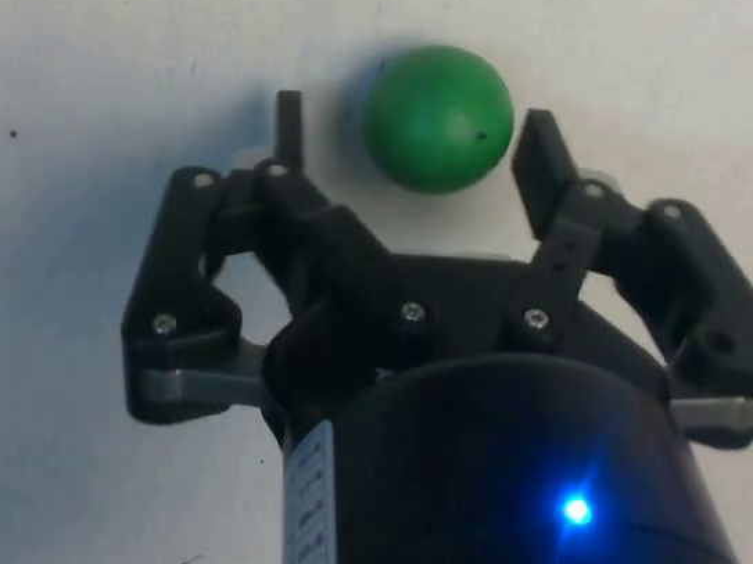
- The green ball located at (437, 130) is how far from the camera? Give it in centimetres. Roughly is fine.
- approximately 23 centimetres
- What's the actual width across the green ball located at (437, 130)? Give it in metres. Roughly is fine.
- approximately 0.04 metres
